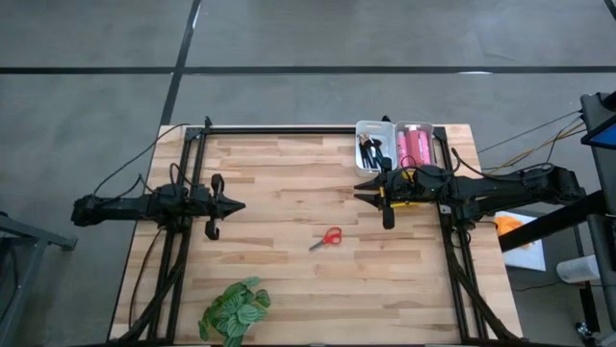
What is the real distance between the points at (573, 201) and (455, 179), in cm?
25.8
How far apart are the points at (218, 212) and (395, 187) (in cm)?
47.4
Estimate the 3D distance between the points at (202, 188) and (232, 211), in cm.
11.2
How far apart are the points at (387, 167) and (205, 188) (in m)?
0.491
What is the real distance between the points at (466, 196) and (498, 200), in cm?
16.1
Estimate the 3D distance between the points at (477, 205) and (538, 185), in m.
0.199
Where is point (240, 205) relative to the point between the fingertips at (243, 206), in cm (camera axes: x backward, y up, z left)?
0.7, 0.4, 1.0
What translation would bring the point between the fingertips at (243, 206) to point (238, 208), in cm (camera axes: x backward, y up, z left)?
0.9, -0.5, 1.5
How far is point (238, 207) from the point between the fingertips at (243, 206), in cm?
1.8
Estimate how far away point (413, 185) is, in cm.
78.1
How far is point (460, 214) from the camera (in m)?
0.896
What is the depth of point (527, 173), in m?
0.709
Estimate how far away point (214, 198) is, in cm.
87.8
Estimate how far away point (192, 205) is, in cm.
85.3
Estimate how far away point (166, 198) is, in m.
0.784
